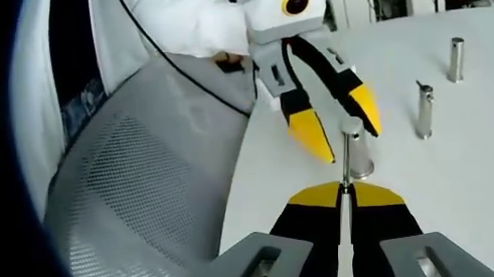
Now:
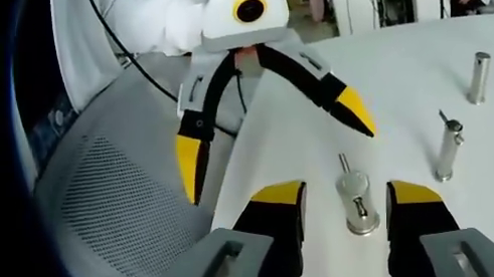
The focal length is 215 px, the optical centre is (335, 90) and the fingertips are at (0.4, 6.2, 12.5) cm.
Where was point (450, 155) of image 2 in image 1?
[425, 113]
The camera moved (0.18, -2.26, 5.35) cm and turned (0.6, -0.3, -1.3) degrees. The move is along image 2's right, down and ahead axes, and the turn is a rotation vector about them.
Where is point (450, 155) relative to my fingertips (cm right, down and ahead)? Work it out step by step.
In image 1: (425, 113)
Lens distortion: too large to triangulate
Depth ≈ 14.3 cm
Right of the camera ≈ 8.9 cm
Down from the camera ≈ 5.0 cm
From the fingertips = (right, down, depth) - fingertips = (8.9, 5.0, 14.3) - (0.4, 6.2, 12.5) = (8.5, -1.2, 1.8) cm
Between the fingers? no
